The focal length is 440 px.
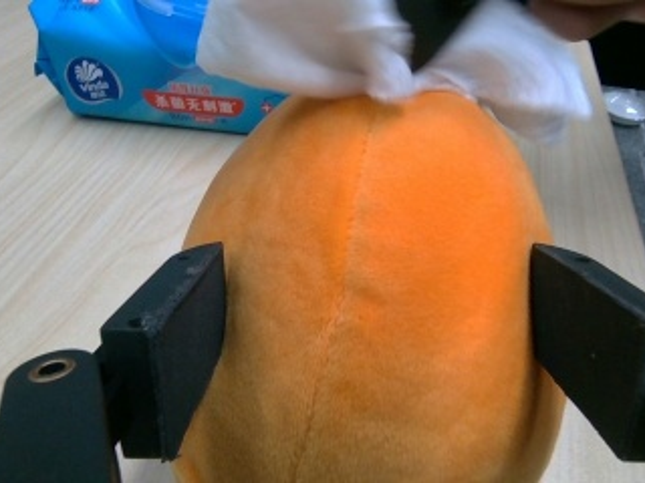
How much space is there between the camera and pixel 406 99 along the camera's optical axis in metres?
0.092

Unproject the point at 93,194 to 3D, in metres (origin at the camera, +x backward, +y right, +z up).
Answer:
(-0.242, -0.125, 0.026)

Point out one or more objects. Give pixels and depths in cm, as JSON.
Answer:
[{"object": "wipe", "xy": [313, 45], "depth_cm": 9.8}]

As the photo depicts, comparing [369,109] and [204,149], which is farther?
[204,149]

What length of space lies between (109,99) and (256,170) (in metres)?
0.216

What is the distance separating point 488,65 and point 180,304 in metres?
0.097

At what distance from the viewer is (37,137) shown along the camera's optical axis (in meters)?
0.275

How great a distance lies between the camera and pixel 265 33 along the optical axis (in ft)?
0.316

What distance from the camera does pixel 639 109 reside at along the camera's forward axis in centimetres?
133.4

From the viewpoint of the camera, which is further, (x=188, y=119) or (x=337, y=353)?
(x=188, y=119)

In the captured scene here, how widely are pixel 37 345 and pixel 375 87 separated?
6.91 inches

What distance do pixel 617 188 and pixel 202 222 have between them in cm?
24.6

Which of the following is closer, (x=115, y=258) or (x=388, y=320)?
(x=388, y=320)

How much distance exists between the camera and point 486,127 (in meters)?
0.096

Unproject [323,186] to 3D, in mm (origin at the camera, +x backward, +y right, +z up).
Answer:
(-83, 0, 11)

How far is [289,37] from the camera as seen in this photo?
0.319 ft

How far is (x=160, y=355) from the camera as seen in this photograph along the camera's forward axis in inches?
2.50

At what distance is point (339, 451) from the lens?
0.071 m
